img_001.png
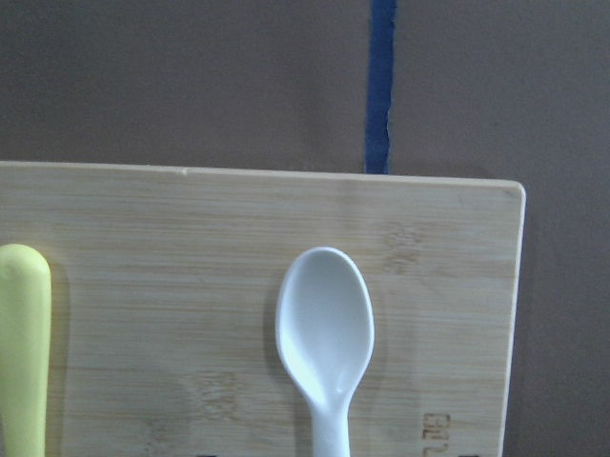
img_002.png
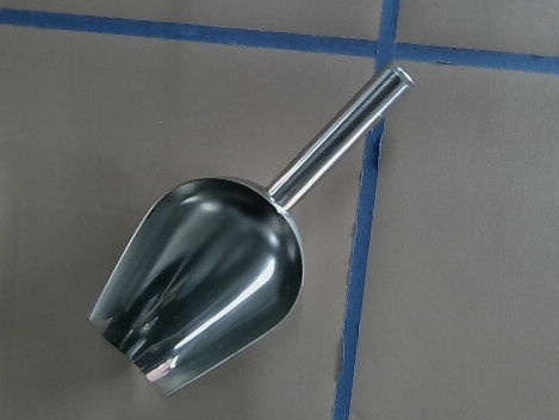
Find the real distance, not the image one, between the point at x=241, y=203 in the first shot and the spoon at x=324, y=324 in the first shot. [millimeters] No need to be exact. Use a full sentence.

The distance from the point at x=241, y=203 in the first shot to the spoon at x=324, y=324 in the first shot is 51 millimeters.

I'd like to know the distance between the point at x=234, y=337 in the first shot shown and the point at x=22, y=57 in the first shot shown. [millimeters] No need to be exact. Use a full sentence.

Measured in 3D, the distance from the point at x=234, y=337 in the first shot shown to the point at x=22, y=57 in the first shot shown is 127 millimeters.

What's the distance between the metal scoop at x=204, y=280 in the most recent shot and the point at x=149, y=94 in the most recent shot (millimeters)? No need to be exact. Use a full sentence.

The 3D distance between the metal scoop at x=204, y=280 in the most recent shot and the point at x=149, y=94 in the most recent shot comes to 122 millimeters.

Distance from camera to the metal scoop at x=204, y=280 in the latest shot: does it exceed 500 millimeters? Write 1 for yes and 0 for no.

0

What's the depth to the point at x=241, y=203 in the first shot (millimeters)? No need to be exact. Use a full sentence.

The point at x=241, y=203 in the first shot appears at a camera distance of 157 millimeters.

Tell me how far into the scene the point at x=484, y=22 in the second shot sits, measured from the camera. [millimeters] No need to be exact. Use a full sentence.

The point at x=484, y=22 in the second shot appears at a camera distance of 328 millimeters.

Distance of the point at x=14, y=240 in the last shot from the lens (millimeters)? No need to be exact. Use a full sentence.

The point at x=14, y=240 in the last shot appears at a camera distance of 358 millimeters.

